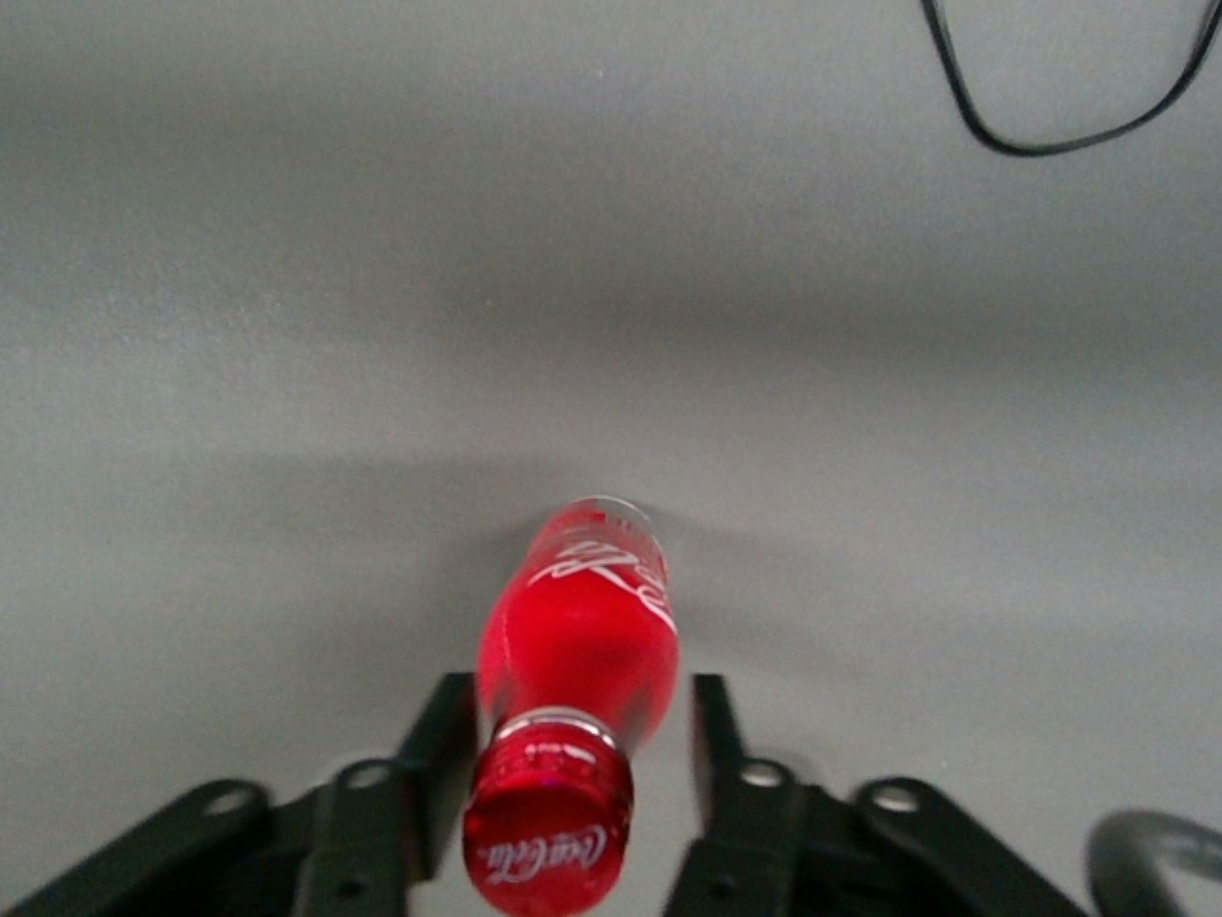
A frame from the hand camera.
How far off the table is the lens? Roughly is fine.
The camera is at 11 in.

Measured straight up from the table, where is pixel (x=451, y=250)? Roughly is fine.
It's 0 in up.

